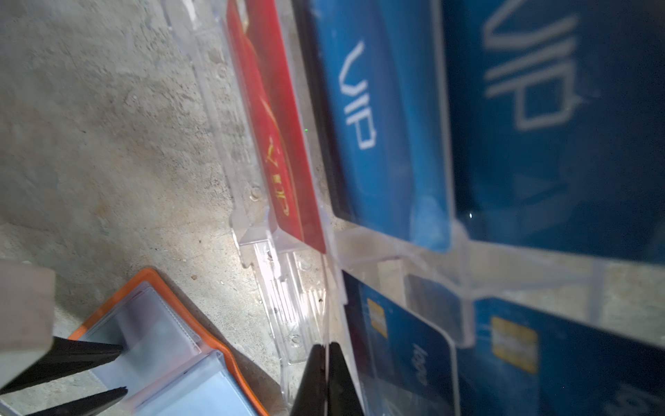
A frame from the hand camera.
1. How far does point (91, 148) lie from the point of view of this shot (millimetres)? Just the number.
138
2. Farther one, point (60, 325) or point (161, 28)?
point (60, 325)
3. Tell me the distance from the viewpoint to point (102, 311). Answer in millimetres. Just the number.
166
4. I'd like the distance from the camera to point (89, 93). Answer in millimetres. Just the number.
130
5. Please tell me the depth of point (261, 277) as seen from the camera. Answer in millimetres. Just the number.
154
